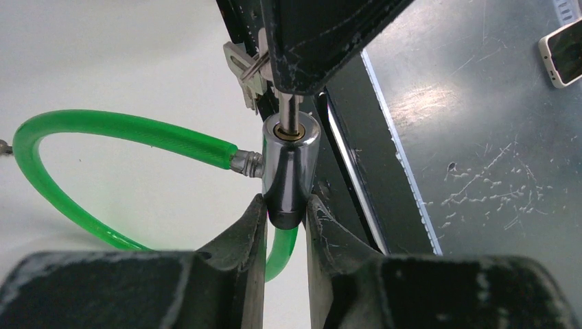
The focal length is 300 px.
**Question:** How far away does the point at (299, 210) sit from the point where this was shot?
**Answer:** approx. 12.7 cm

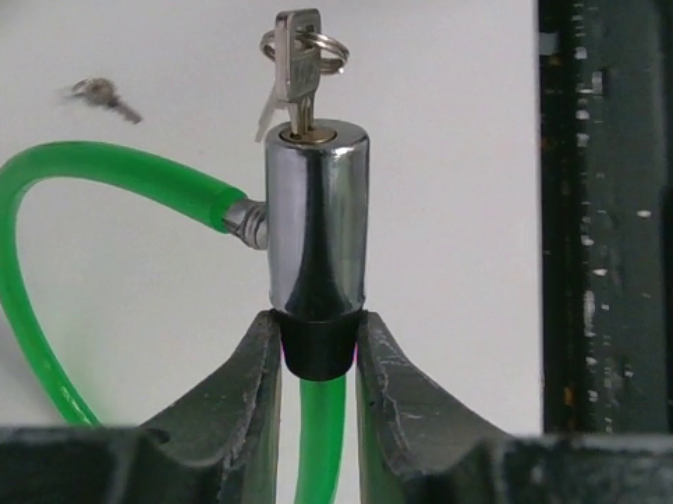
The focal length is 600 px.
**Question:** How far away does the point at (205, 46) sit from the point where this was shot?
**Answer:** approx. 32.3 cm

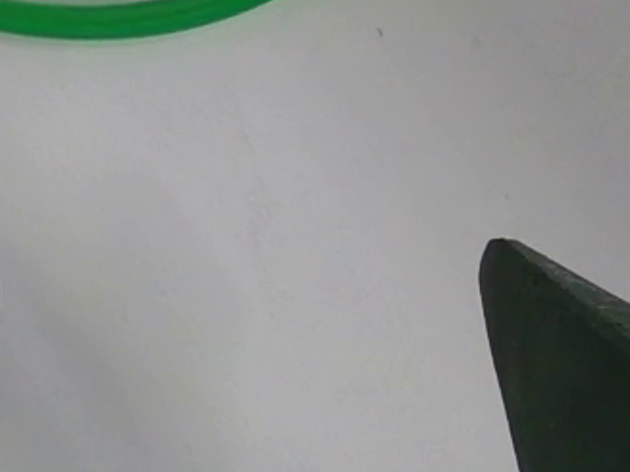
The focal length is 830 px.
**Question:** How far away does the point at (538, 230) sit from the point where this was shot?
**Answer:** approx. 25.6 cm

